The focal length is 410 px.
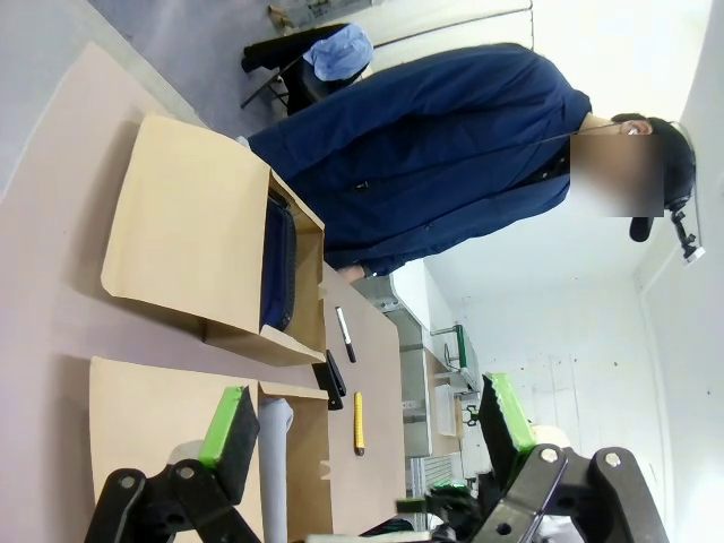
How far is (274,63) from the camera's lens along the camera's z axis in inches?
83.09

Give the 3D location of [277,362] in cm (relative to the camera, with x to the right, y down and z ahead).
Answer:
(-13.0, 13.2, 61.8)

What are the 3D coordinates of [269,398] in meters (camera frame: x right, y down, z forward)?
(-0.110, 0.145, 0.467)

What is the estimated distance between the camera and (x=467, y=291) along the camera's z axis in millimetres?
4166

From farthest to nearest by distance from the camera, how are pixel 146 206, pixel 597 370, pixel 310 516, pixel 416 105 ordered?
pixel 597 370 → pixel 416 105 → pixel 310 516 → pixel 146 206

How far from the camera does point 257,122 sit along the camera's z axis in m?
2.31

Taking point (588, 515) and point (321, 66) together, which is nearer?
point (588, 515)

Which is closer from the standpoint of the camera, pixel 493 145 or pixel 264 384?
pixel 264 384

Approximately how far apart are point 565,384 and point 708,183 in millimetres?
2169

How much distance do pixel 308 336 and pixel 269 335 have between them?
0.16 metres

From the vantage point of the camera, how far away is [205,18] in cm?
184.7

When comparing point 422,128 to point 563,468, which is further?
point 422,128

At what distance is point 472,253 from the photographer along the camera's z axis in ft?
12.27

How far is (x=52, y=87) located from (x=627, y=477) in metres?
1.49

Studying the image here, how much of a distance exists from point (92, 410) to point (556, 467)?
0.33 metres

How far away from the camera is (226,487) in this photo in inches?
3.75

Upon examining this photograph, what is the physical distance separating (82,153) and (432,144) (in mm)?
591

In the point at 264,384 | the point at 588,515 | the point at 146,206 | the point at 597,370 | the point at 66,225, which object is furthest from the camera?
the point at 597,370

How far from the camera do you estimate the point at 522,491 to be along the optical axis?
3.40 inches

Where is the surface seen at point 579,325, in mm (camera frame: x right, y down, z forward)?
(2137, 466, 3616)

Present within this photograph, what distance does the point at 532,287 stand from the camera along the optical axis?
4021mm

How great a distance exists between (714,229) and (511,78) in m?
2.93

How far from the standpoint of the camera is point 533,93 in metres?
0.65
